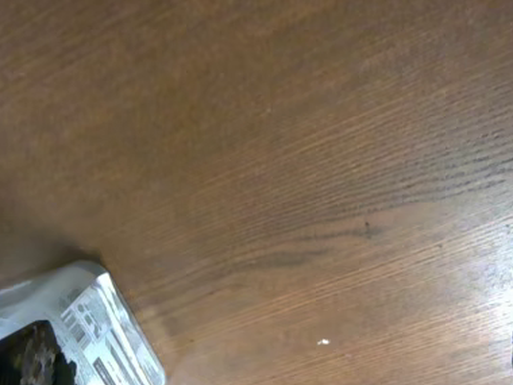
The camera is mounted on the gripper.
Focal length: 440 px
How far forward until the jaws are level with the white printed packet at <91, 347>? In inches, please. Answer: 4
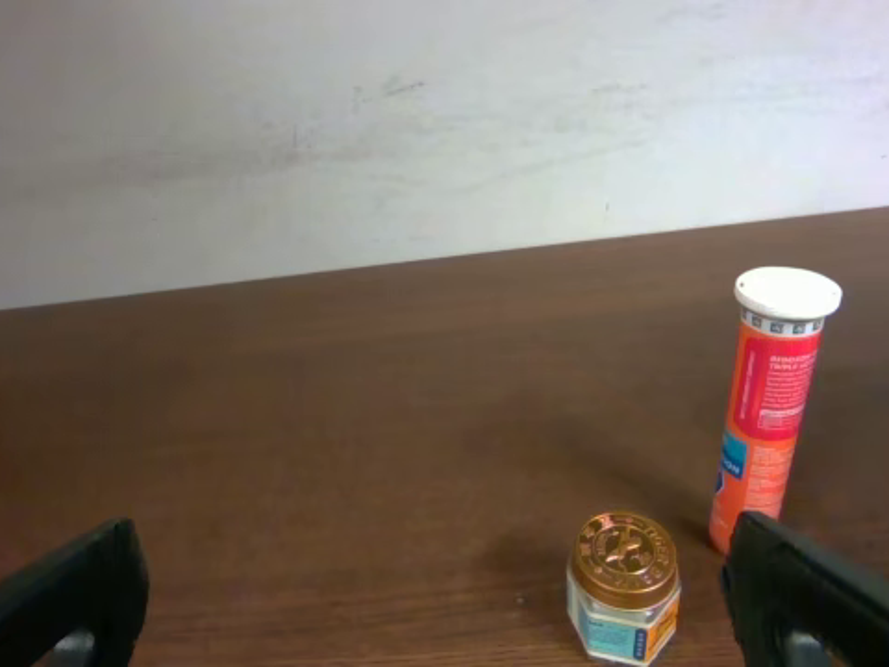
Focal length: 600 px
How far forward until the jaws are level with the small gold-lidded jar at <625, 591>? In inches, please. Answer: 3
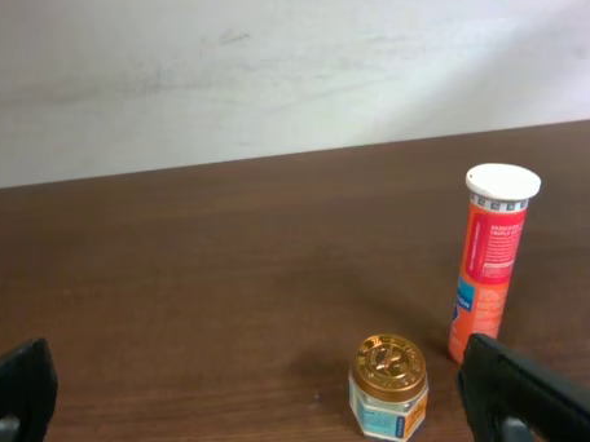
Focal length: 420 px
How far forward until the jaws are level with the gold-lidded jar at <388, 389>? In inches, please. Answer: 3
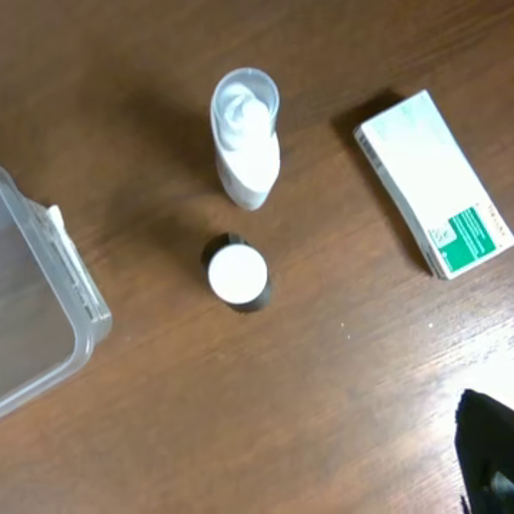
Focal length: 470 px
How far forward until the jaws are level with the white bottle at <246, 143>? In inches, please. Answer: 6
